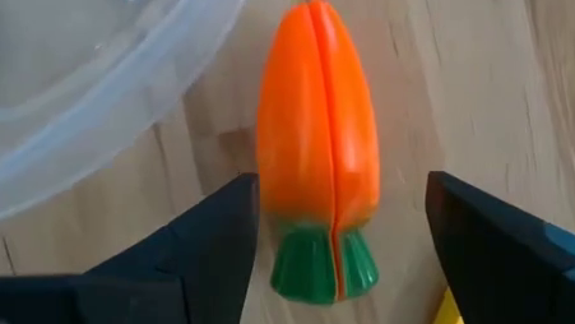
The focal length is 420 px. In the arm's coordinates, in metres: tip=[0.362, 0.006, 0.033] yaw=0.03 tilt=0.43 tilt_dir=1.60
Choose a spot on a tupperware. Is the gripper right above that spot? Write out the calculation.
Tupperware: pixel (45, 54)
Where the gripper would land: (345, 188)
Error right in the picture: about -0.104 m
Error up in the picture: about 0.043 m
Picture right, in the arm's axes = (cos(yaw), sin(yaw)) = (cos(0.03), sin(0.03)) = (1.000, 0.030)
Picture up, in the arm's axes = (-sin(yaw), cos(yaw)) = (-0.030, 1.000)
Move = error right * picture right + error up * picture up = -0.104 * (1.000, 0.030) + 0.043 * (-0.030, 1.000) = (-0.105, 0.040) m
Goal = tip + move = (0.362, 0.006) + (-0.105, 0.040) = (0.257, 0.046) m
Length of the move = sqrt((-0.105)^2 + 0.040^2) = 0.112 m
Lined up (within 0.02 m)? 0.112 >= 0.02, so no
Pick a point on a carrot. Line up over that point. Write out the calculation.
Carrot: pixel (320, 143)
Where the gripper would land: (345, 188)
Error right in the picture: about -0.007 m
Error up in the picture: about 0.012 m
Picture right, in the arm's axes = (cos(yaw), sin(yaw)) = (cos(0.03), sin(0.03)) = (1.000, 0.030)
Picture up, in the arm's axes = (-sin(yaw), cos(yaw)) = (-0.030, 1.000)
Move = error right * picture right + error up * picture up = -0.007 * (1.000, 0.030) + 0.012 * (-0.030, 1.000) = (-0.007, 0.012) m
Goal = tip + move = (0.362, 0.006) + (-0.007, 0.012) = (0.355, 0.018) m
Length of the move = sqrt((-0.007)^2 + 0.012^2) = 0.014 m
Lined up already (within 0.02 m)? 0.014 < 0.02, so yes
